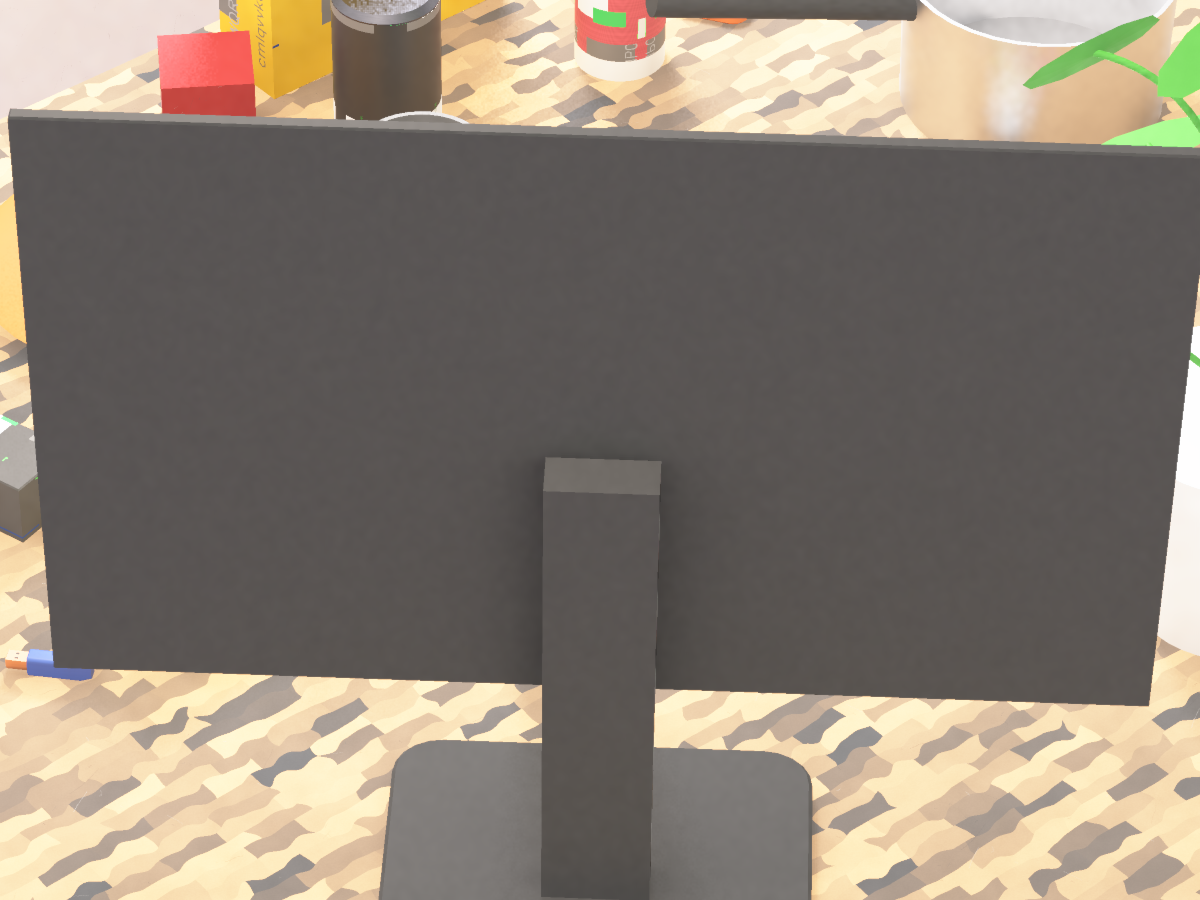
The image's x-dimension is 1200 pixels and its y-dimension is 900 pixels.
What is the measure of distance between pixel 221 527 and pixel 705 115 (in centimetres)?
74.3

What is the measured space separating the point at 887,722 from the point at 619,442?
345 mm

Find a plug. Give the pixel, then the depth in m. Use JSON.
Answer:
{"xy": [43, 665], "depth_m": 2.520}

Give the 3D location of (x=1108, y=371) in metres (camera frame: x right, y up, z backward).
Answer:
(0.237, 0.037, -2.192)

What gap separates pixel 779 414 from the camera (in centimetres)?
221.6

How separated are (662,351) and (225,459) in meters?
0.220

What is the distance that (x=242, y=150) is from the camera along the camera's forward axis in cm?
213.0

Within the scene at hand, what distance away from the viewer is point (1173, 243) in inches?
84.36

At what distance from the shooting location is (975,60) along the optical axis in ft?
9.346

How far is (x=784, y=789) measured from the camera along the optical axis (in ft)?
8.046

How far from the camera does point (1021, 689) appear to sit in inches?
91.41

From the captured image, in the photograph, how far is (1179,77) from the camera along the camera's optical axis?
2332 millimetres

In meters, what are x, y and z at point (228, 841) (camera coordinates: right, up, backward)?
(-0.192, -0.202, -2.432)

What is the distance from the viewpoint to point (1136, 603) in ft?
7.489

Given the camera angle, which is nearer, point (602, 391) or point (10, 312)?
point (602, 391)

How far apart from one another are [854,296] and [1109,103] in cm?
73.8

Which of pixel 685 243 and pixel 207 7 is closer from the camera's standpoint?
pixel 685 243

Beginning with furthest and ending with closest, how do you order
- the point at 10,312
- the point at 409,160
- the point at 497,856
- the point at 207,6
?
the point at 207,6 > the point at 10,312 > the point at 497,856 > the point at 409,160
